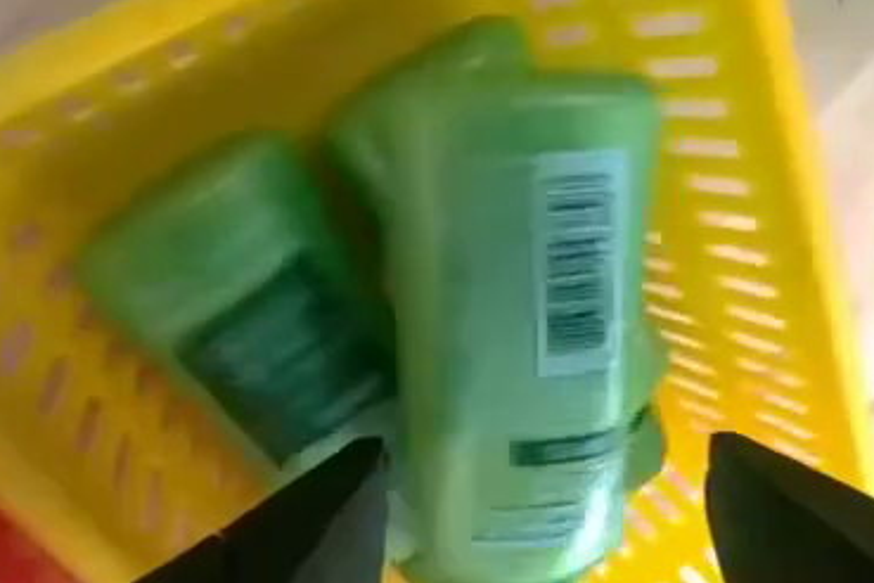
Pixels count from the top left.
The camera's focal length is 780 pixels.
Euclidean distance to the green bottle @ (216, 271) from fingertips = 0.05 m.
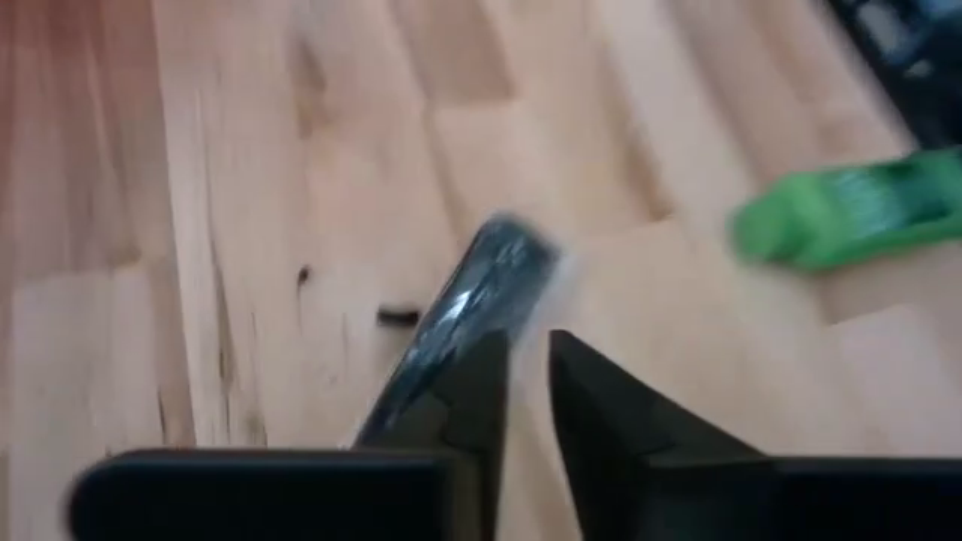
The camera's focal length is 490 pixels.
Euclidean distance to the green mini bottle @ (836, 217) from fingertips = 0.13 m.
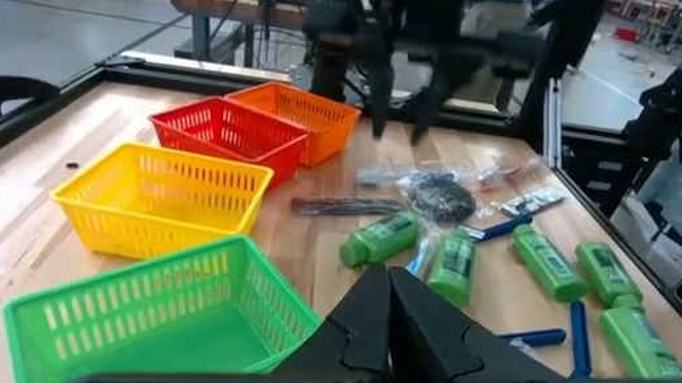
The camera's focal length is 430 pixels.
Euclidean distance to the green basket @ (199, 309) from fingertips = 0.25 m.
